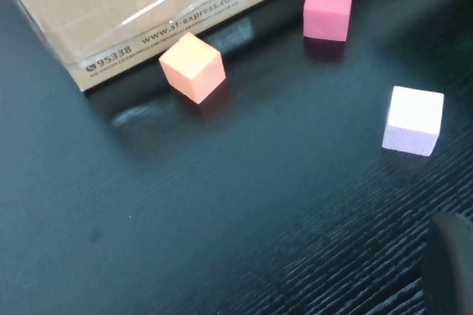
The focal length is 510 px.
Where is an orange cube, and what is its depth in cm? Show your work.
Pixel: (193, 67)
Edges: (173, 46), (215, 88)
Span in pixels = sqrt((215 - 173)^2 + (88 - 46)^2) = 59 px
Actual span ≈ 5.0 cm
Depth = focal length * actual span / span in pixels = 510 * 5.0 / 59 = 43.2 cm
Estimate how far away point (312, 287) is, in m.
0.35
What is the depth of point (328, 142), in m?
0.41
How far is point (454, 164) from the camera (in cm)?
38.7
